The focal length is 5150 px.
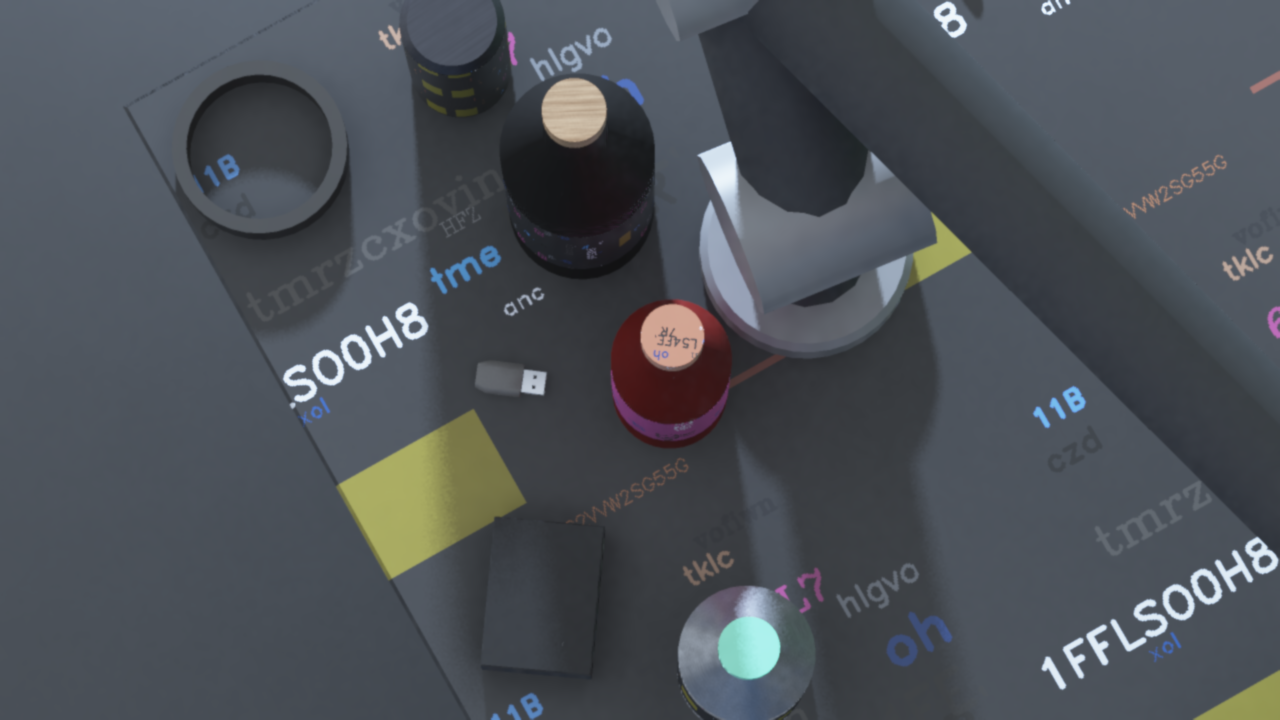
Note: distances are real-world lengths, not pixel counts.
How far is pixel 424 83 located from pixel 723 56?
0.290m

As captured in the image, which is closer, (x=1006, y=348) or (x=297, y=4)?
(x=1006, y=348)

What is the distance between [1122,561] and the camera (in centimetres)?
266.9

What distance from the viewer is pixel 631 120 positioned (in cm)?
248.7

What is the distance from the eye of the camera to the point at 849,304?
265.0cm

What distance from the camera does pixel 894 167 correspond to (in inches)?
93.19

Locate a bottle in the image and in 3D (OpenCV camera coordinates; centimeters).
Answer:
(670, 373), at (1.5, 0.7, 247.7)

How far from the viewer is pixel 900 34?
7.656 ft

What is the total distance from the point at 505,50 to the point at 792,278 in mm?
229

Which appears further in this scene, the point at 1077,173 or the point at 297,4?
the point at 297,4

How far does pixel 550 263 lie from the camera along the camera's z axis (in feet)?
8.703

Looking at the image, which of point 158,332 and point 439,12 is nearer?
point 439,12

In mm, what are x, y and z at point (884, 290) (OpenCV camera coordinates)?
(126, -36, 2651)

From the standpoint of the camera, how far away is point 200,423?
3.451 metres

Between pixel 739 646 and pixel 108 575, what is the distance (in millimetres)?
1021

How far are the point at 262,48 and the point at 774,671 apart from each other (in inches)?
17.71

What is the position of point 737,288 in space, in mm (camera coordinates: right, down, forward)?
(50, -37, 2651)

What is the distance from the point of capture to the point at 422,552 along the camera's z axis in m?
2.670
